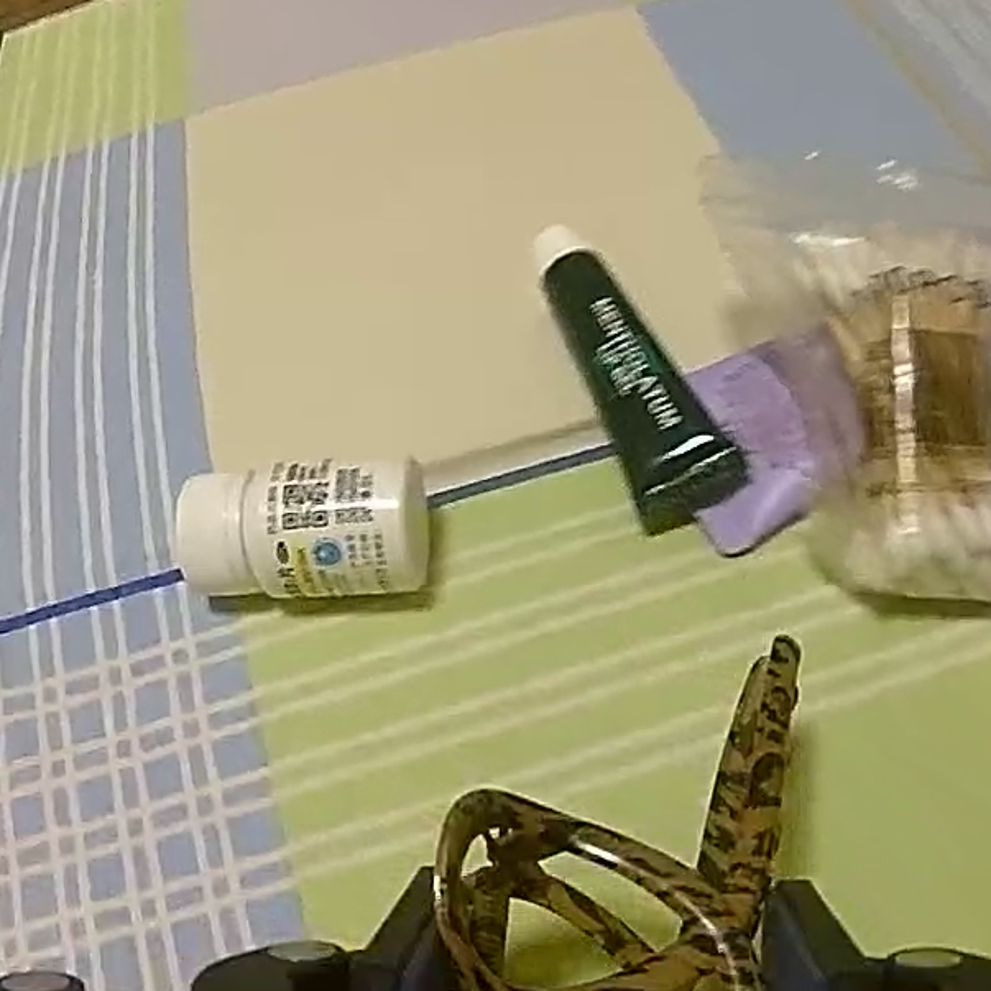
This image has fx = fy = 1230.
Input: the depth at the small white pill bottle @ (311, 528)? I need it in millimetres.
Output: The depth is 217mm.
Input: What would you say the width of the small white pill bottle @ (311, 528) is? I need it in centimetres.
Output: Looks like 2.6cm.
